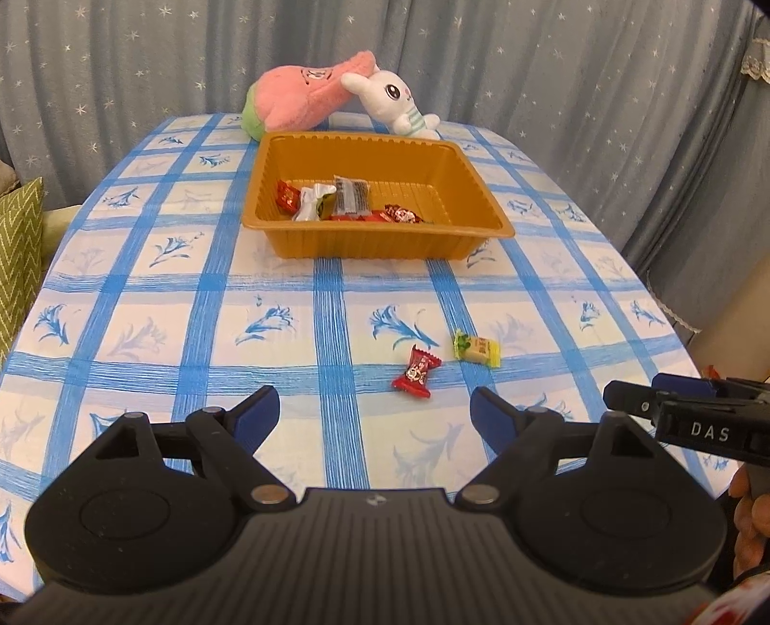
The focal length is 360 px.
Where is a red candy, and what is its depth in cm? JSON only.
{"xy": [421, 361], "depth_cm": 27.7}
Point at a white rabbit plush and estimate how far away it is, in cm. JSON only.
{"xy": [383, 94], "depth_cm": 49.1}
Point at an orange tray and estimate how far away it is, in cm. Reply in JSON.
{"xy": [431, 179], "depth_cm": 48.9}
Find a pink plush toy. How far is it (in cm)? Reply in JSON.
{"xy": [289, 96], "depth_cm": 47.9}
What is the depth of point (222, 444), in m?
0.075
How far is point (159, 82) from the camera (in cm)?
59.7
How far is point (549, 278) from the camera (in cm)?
40.5
